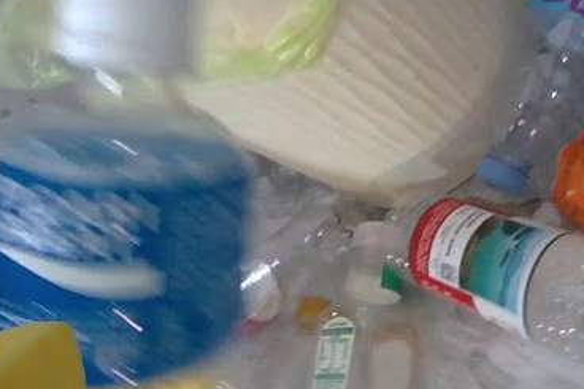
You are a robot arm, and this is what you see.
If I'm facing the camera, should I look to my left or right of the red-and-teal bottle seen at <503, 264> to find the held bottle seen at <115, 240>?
right
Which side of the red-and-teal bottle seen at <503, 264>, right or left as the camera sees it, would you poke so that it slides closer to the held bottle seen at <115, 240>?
right
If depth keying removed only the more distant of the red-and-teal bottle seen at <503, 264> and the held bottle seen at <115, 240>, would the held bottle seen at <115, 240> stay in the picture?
yes
